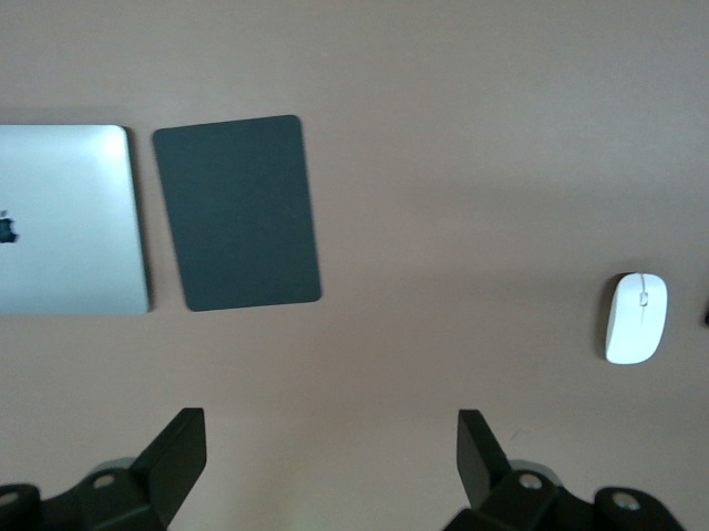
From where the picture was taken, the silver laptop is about 47.5cm away.
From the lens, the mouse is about 48.0cm away.
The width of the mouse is 6.1cm.
